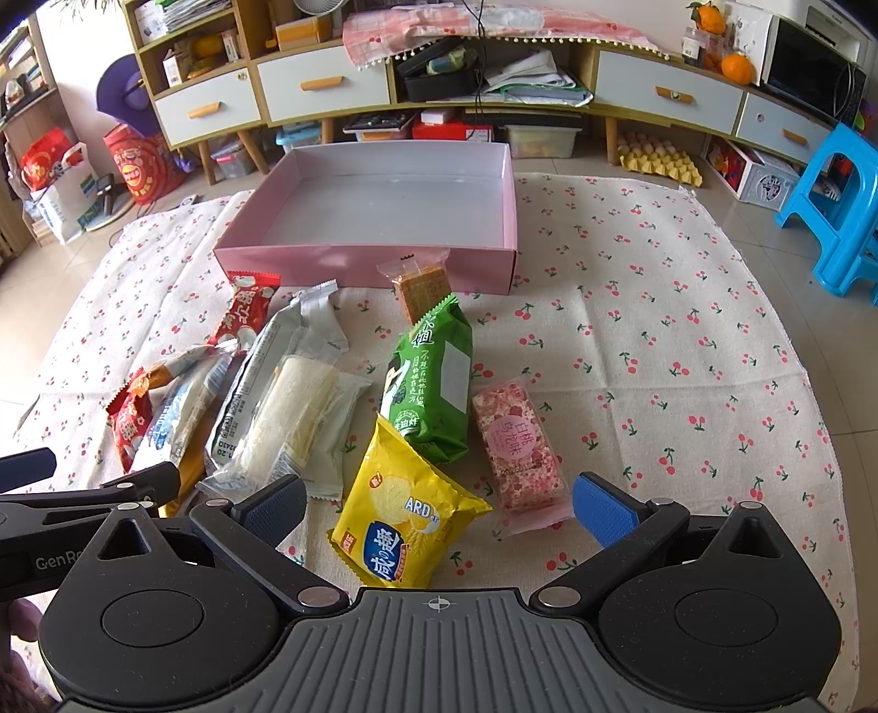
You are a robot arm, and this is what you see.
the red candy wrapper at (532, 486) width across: 34 mm
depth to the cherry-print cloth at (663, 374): 264 mm
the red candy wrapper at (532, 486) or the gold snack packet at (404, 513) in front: the gold snack packet
